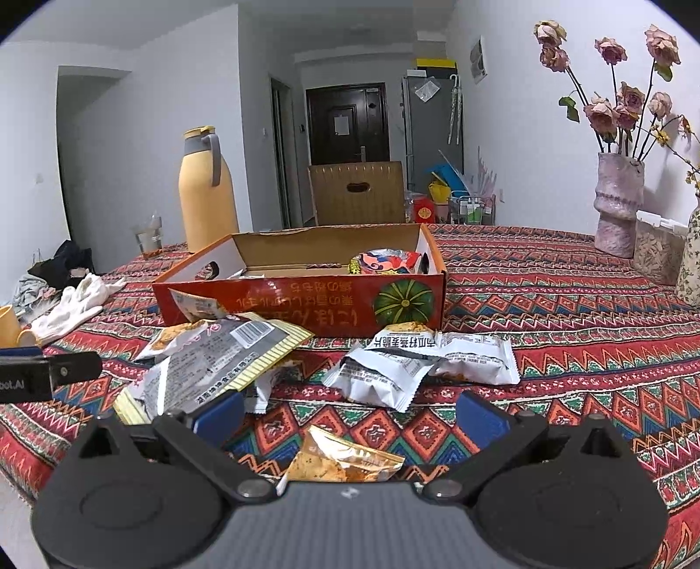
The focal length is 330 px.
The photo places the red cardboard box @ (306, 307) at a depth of 314 millimeters.
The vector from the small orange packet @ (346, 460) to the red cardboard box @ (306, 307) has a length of 175 millimeters.
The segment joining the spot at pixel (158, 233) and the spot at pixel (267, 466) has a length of 774 millimeters.
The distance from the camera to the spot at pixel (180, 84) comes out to 2183 millimeters.
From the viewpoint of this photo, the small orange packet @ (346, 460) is 169 millimeters away.
